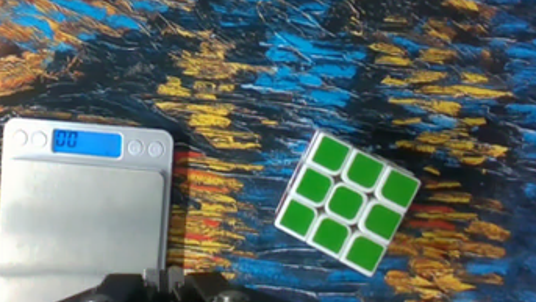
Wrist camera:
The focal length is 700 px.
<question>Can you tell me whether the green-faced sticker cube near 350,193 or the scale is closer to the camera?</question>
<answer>The green-faced sticker cube.</answer>
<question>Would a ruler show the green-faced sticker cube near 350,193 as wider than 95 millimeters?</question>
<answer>No.</answer>
